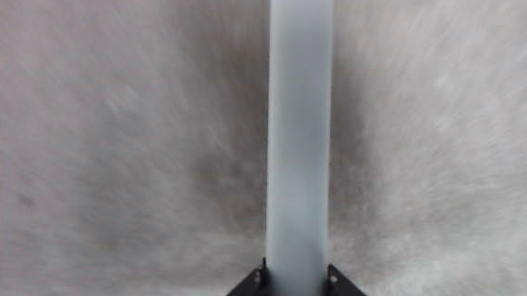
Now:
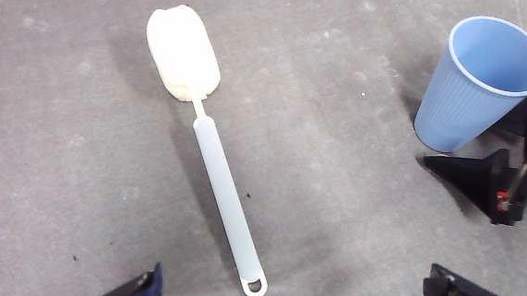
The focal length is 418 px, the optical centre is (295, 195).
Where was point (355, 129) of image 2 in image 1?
out of view
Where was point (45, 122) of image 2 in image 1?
out of view
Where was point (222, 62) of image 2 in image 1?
out of view
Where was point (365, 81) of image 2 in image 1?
out of view
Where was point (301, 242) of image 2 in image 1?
[399, 222]
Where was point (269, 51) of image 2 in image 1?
out of view
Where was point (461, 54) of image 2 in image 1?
out of view
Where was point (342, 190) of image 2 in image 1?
[487, 135]
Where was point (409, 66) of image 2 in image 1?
out of view
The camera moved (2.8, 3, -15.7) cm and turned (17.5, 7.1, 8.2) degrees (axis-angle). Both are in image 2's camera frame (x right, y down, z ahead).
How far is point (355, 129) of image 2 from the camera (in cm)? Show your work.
In image 1: out of view, so can't triangulate
Depth ≈ 42.4 cm
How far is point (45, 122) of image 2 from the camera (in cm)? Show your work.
In image 1: out of view, so can't triangulate
Depth ≈ 38.2 cm
